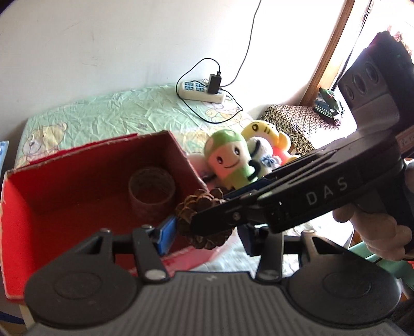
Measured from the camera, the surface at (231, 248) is 32 cm away.
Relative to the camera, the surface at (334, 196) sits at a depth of 7 cm.
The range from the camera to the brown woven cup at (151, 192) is 35 cm.
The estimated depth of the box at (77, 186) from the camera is 26 cm.
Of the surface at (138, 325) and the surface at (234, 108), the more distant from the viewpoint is the surface at (234, 108).
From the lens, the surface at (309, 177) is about 8 cm away.
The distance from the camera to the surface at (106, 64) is 48 cm.
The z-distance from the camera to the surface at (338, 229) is 40 cm.
